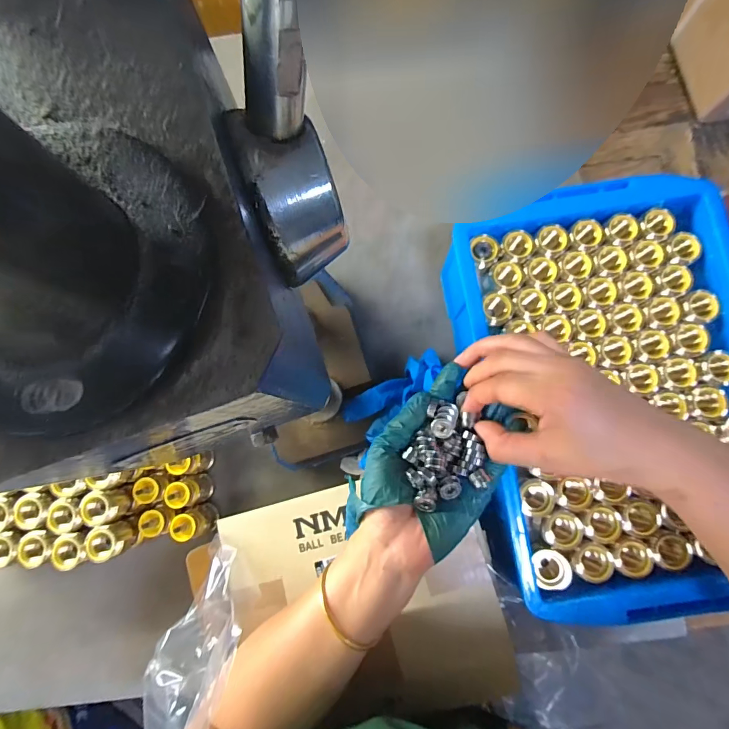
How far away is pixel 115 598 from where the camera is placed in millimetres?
427

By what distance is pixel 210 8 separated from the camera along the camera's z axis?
0.973m

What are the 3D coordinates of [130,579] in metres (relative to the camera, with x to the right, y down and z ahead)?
(-0.257, 0.236, 0.429)

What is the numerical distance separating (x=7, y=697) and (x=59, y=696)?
5.2cm

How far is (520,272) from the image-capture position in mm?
360

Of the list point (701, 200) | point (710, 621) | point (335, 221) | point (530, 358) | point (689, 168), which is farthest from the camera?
point (689, 168)

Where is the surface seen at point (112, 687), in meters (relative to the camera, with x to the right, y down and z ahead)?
(-0.269, 0.345, 0.417)

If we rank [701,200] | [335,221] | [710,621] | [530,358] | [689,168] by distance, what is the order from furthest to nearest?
[689,168] → [710,621] → [701,200] → [530,358] → [335,221]

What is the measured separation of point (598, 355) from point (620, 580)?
0.613 ft

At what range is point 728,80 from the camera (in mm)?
445

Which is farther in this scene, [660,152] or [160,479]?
[660,152]

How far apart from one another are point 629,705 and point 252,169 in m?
1.313

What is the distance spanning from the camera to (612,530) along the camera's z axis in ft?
1.055

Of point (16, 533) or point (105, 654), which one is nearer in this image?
point (16, 533)

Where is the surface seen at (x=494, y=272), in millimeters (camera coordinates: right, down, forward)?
(120, -85, 362)

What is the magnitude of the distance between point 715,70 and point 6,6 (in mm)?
667

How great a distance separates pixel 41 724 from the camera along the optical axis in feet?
2.529

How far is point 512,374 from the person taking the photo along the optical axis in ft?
0.847

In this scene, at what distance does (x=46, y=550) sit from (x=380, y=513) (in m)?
0.318

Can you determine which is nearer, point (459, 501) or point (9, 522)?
point (459, 501)

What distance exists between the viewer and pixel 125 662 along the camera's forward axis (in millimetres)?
420

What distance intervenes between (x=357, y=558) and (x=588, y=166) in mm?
540

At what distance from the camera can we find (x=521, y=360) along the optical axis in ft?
0.854
